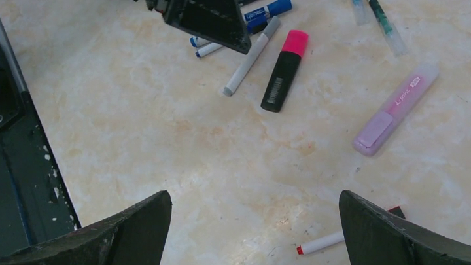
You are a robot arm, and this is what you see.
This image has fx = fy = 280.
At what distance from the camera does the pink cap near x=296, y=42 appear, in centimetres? 33.9 cm
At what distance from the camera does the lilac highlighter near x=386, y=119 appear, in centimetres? 28.2 cm
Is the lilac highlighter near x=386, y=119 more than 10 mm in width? Yes
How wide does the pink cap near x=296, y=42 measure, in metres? 0.026 m
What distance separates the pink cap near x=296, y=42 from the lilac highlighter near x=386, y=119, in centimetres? 14.2 cm
